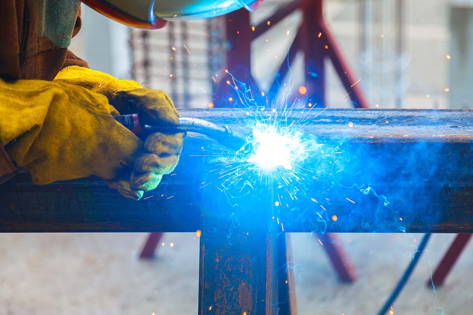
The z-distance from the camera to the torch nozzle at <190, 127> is 86.9 cm.
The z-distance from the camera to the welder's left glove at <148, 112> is 86.2 cm.
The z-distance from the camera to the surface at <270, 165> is 92.6 cm.
